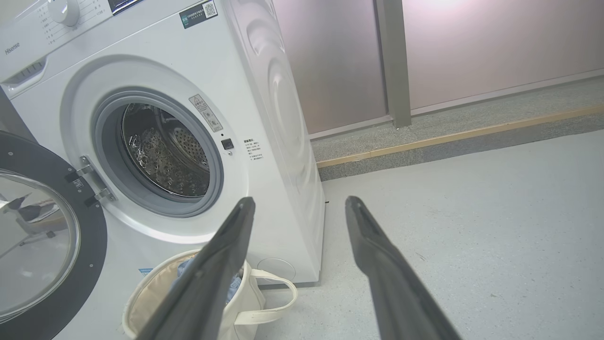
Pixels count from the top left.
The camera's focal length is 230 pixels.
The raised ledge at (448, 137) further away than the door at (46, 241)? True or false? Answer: True.
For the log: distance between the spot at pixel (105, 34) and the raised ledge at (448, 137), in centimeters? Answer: 122.7 centimeters.
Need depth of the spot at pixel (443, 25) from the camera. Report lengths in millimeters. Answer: 1147 millimeters.
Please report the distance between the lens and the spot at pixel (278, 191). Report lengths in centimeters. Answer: 52.8 centimeters.
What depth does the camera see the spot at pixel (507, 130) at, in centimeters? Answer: 99.6 centimeters.
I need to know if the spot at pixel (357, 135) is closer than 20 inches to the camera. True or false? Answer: False.
